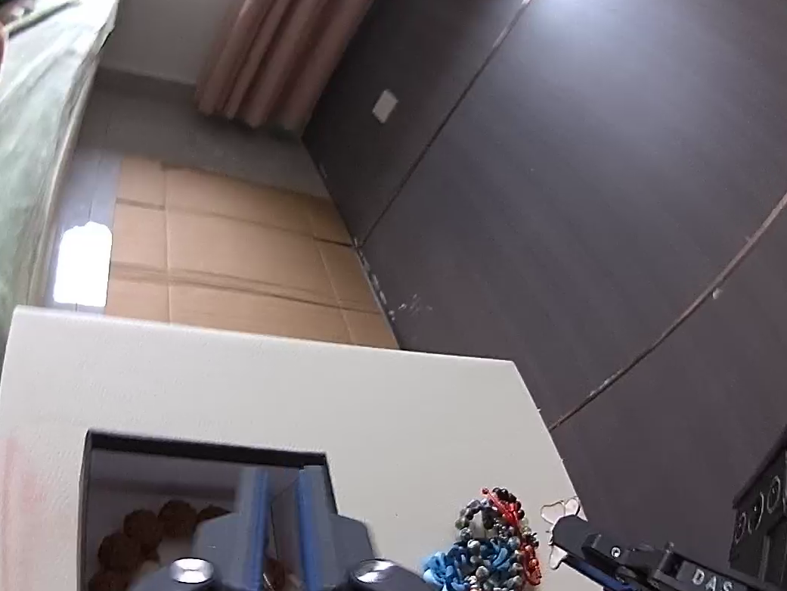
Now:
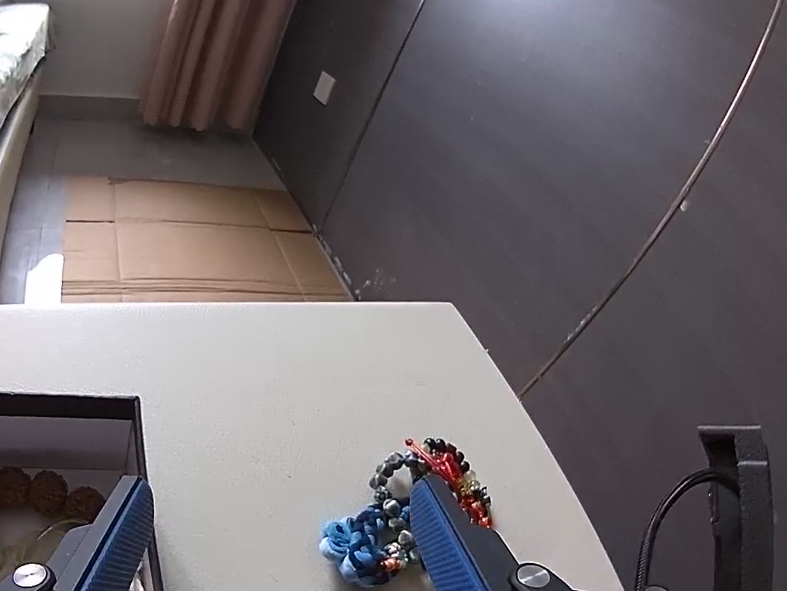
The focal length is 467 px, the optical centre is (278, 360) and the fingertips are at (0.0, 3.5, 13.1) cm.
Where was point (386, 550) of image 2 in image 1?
[468, 582]
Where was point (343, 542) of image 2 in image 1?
[441, 574]
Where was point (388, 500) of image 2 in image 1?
[471, 540]
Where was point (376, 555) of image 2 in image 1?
[465, 585]
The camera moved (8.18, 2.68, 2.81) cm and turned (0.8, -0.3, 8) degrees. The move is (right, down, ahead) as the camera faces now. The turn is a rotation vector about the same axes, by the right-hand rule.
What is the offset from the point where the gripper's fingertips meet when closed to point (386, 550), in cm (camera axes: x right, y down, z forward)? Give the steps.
In image 1: (468, 582)
Lens distortion: too large to triangulate
Depth ≈ 21.7 cm
Right of the camera ≈ 5.4 cm
Down from the camera ≈ 9.6 cm
Offset = (right, down, depth) - fingertips = (5.4, 9.6, 21.7) - (0.0, 3.5, 13.1) = (5.4, 6.1, 8.6) cm
Between the fingers? no
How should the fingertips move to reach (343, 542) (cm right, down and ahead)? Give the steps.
In image 1: (441, 574)
Lens distortion: too large to triangulate
Depth ≈ 21.1 cm
Right of the camera ≈ 3.1 cm
Down from the camera ≈ 8.8 cm
Offset = (right, down, depth) - fingertips = (3.1, 8.8, 21.1) - (0.0, 3.5, 13.1) = (3.1, 5.3, 8.0) cm
Between the fingers? no
